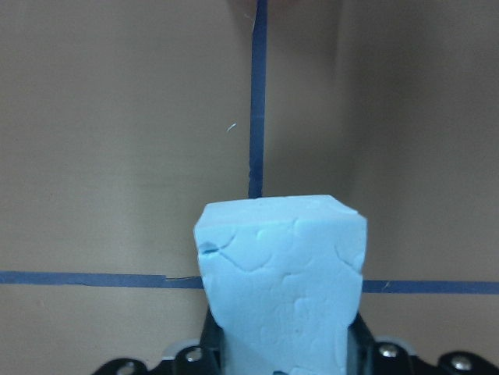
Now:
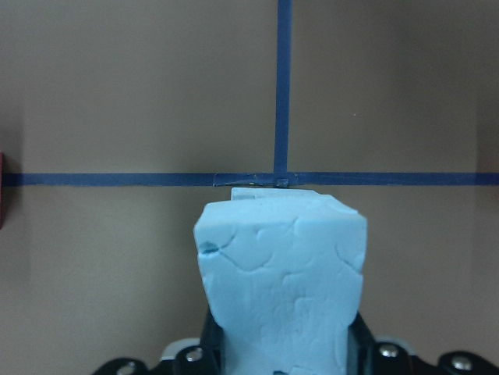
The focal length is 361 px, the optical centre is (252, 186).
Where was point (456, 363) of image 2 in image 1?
on the gripper
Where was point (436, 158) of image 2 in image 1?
out of view
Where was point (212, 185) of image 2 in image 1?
out of view
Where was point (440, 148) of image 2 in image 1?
out of view
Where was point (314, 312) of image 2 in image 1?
moved
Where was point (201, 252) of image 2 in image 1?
moved
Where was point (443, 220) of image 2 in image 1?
out of view
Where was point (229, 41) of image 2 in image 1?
out of view
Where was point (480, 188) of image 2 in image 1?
out of view
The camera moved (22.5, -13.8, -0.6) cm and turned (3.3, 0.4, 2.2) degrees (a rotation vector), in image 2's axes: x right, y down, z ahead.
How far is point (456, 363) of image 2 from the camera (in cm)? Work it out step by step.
In image 1: it moves with the camera, so can't triangulate
Depth ≈ 10.2 cm
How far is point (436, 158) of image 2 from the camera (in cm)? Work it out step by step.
In image 1: out of view, so can't triangulate
Depth ≈ 26.4 cm
